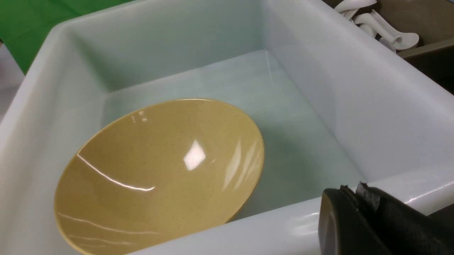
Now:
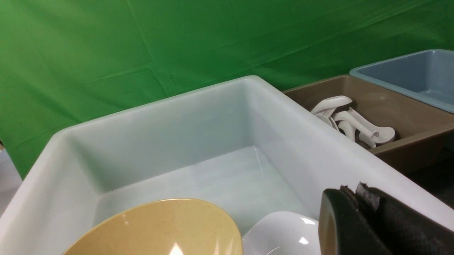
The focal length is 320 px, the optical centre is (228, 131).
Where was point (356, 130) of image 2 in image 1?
[377, 35]
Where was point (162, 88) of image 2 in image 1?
out of view
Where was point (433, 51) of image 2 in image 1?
out of view
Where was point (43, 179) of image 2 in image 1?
[48, 75]
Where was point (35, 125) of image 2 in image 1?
[31, 16]
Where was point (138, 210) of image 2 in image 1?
[149, 110]
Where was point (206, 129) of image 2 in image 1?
[215, 29]
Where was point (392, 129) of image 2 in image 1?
[416, 35]
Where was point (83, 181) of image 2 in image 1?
[88, 80]
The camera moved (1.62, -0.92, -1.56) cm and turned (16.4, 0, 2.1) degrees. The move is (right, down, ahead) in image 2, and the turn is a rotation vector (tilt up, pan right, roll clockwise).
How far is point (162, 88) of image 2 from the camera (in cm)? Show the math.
Same point in image 1: out of view, so can't triangulate
Depth by eye ≈ 62.1 cm
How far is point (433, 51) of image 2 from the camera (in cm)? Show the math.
Same point in image 1: out of view, so can't triangulate
Depth by eye ≈ 70.3 cm
